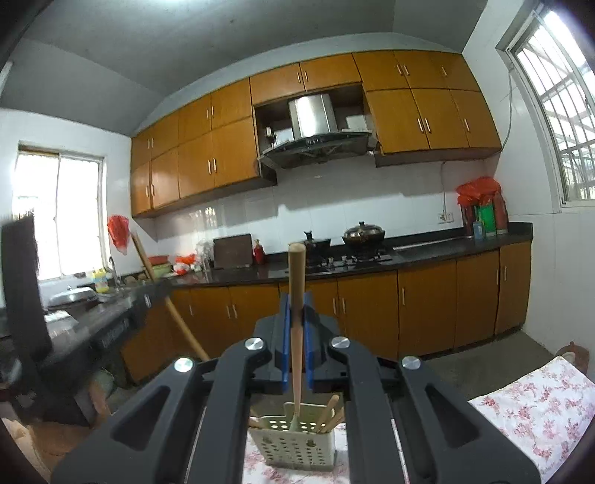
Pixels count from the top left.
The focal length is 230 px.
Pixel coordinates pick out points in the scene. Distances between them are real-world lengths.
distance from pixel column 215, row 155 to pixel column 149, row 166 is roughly 0.9 metres
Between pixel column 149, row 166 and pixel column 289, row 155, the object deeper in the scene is pixel column 149, row 166.
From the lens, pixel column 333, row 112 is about 1.5 metres away.
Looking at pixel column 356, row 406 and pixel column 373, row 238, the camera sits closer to pixel column 356, row 406.
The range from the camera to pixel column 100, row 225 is 1.7 metres.
